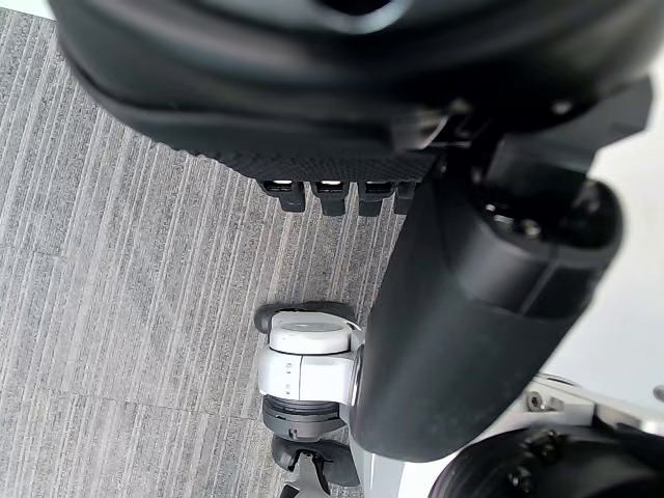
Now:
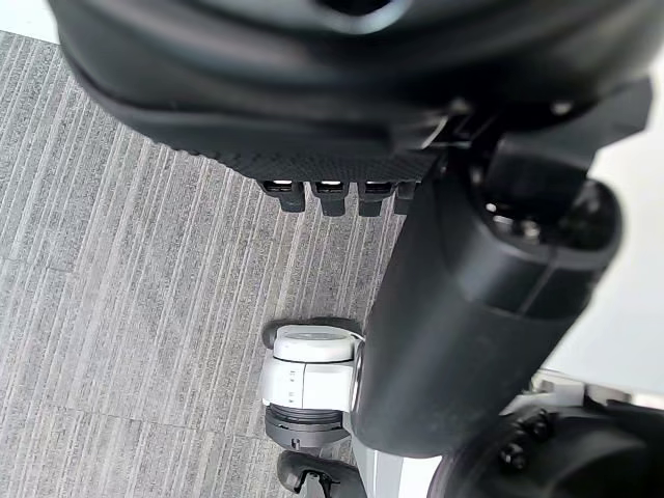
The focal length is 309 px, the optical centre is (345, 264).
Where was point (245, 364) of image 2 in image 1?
[238, 348]
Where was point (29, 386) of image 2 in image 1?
[23, 370]
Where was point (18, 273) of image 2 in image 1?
[5, 257]
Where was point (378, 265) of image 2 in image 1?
[371, 248]
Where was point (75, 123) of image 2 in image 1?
[55, 101]
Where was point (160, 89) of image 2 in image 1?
on the gripper
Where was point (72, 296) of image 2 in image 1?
[60, 280]
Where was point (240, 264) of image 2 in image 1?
[231, 247]
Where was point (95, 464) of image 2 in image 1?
[93, 445]
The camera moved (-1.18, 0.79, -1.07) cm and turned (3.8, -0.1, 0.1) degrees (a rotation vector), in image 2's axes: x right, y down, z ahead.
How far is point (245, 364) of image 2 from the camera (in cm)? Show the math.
Same point in image 1: (238, 348)
Lens distortion: small
Corrected for the turn = (238, 348) rotated by (-3.8, 0.1, -0.1) degrees = (237, 371)
Shift in x = 237 - 245 = -8 px, too small to triangulate
Estimated depth ≈ 59.3 cm
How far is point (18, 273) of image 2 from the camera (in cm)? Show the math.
Same point in image 1: (5, 257)
Lens distortion: too large to triangulate
Estimated depth ≈ 54.4 cm
